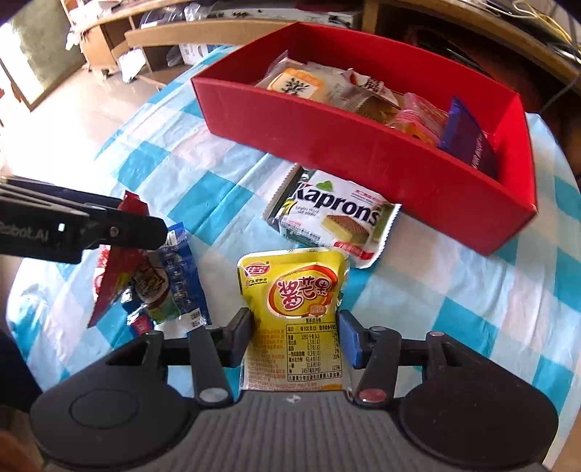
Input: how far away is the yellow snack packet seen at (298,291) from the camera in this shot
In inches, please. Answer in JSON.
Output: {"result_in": 5.4}
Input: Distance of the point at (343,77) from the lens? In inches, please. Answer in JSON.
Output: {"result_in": 8.0}
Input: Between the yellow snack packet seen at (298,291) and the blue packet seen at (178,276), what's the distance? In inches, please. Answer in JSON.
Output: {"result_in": 3.6}
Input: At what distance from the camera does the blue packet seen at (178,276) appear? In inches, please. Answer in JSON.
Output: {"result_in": 7.0}
